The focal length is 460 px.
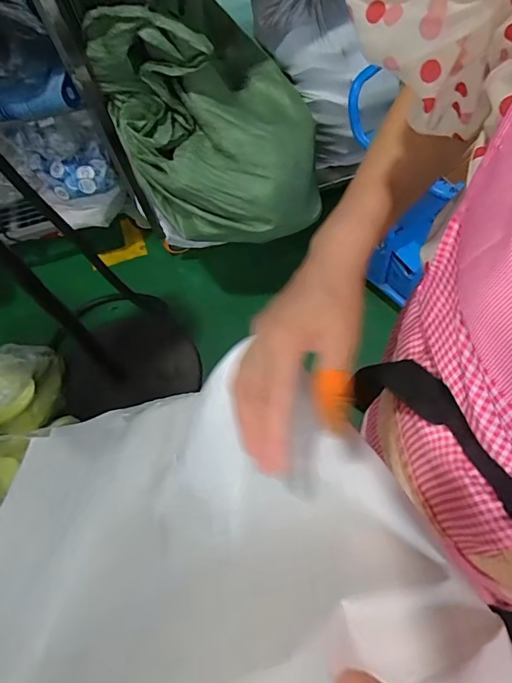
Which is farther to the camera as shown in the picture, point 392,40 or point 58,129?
point 58,129

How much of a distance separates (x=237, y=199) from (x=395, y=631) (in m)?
0.896

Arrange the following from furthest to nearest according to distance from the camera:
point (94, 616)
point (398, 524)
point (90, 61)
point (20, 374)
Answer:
point (20, 374) > point (90, 61) > point (94, 616) > point (398, 524)

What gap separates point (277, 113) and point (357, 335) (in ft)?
2.956

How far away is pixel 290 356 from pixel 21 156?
1333mm

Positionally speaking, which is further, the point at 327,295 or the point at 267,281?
the point at 267,281

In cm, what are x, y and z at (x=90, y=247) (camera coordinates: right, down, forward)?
(-50.1, -30.7, 149.4)

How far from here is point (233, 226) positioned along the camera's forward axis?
1.074 m

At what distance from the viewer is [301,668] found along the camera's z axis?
26.6 centimetres

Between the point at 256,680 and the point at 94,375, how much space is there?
118.2cm

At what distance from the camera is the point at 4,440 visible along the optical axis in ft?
3.864

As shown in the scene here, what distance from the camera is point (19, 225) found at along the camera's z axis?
4.899 feet

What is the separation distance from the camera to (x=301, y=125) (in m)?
1.017

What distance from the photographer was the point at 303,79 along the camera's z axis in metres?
1.121

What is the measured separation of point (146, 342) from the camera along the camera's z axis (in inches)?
53.19

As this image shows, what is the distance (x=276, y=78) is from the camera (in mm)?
1064

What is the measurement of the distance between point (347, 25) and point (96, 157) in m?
0.750

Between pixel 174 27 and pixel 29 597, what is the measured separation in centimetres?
98.2

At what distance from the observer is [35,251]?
161.7cm

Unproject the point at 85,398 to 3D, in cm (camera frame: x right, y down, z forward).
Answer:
(-44.5, 13.9, 134.8)

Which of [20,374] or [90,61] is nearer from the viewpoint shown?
[90,61]

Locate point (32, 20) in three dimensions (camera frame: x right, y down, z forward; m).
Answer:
(-0.526, -0.774, 1.098)

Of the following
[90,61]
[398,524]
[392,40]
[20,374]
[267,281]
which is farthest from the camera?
[267,281]
